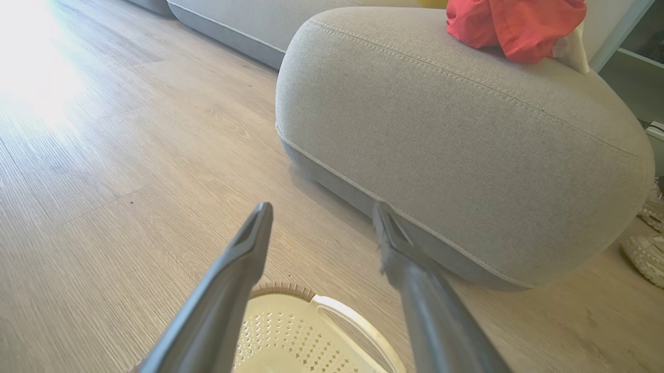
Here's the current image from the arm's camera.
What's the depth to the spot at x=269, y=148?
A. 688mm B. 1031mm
A.

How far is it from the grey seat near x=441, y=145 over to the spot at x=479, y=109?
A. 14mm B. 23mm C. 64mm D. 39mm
C.

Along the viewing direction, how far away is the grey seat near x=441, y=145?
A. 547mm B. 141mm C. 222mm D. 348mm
D.

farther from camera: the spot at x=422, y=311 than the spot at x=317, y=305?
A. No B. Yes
A.

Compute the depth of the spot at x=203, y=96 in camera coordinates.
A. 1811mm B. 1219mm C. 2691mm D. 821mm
D.

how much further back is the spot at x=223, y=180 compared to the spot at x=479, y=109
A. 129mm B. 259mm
B.

